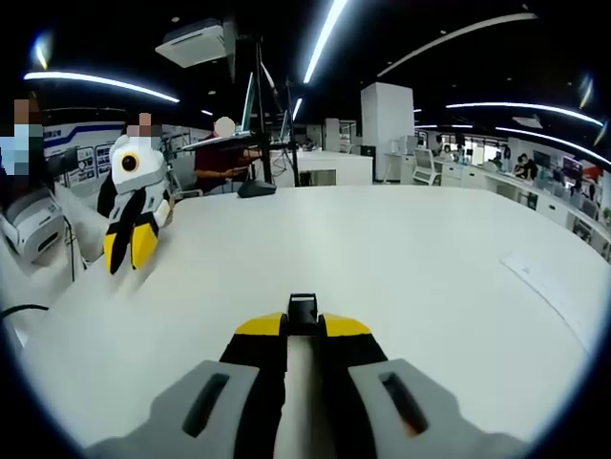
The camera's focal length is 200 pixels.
Question: Compare the spot at (x=279, y=160) with the spot at (x=455, y=252): which one is closer to the camera?
Answer: The spot at (x=455, y=252)

Question: If I'm looking through this camera, how far away is the spot at (x=322, y=266)?
Answer: 0.194 metres

Question: Which has the larger depth value, the spot at (x=415, y=351) or the white table at (x=410, y=258)?
Answer: The white table at (x=410, y=258)

Question: Between the white table at (x=410, y=258) and the spot at (x=322, y=266), what's the distance?
Answer: 0.098 metres

Question: What's the depth of the spot at (x=244, y=141) in this frame?
Answer: 0.736 metres

Question: From the camera, how far is the spot at (x=267, y=256)?
Answer: 0.214 metres

Question: The spot at (x=169, y=349) is how far from the camera?
Answer: 0.096 metres

